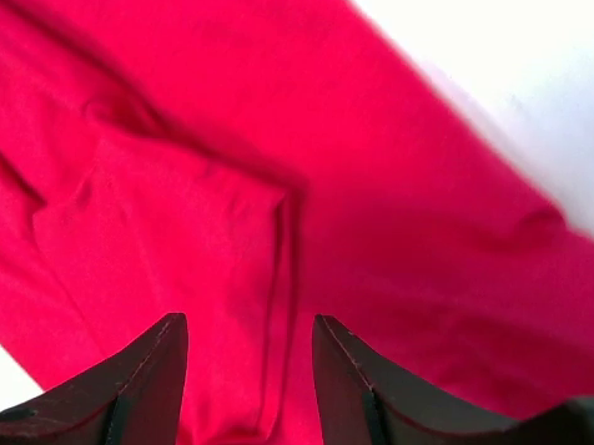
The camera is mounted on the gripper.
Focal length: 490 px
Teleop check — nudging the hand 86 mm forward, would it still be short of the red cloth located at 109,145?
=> nope
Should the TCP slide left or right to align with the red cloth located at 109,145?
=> left
